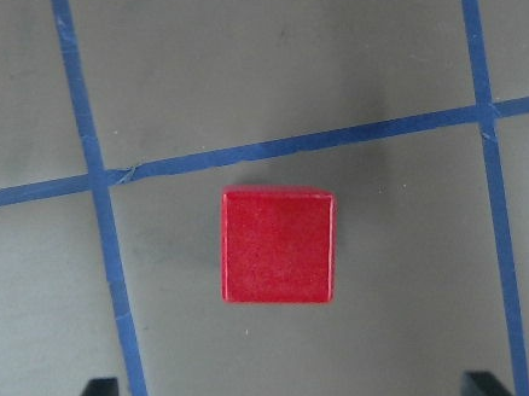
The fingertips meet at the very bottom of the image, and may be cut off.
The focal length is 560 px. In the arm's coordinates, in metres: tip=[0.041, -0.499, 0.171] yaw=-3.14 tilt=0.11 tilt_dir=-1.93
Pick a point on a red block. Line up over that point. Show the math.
Red block: pixel (275, 227)
Where the gripper would land: (254, 279)
Offset right in the picture: about 0.005 m
Offset up in the picture: about 0.038 m
Picture right, in the arm's axes = (cos(yaw), sin(yaw)) = (cos(-3.14), sin(-3.14)) = (-1.000, -0.002)
Picture up, in the arm's axes = (-sin(yaw), cos(yaw)) = (0.002, -1.000)
Move = offset right * picture right + offset up * picture up = 0.005 * (-1.000, -0.002) + 0.038 * (0.002, -1.000) = (-0.005, -0.038) m
Target = tip + move = (0.041, -0.499) + (-0.005, -0.038) = (0.036, -0.537) m
Distance to move = sqrt((-0.005)^2 + (-0.038)^2) = 0.038 m
Lined up before moving (within 0.02 m)? 0.038 >= 0.02, so no
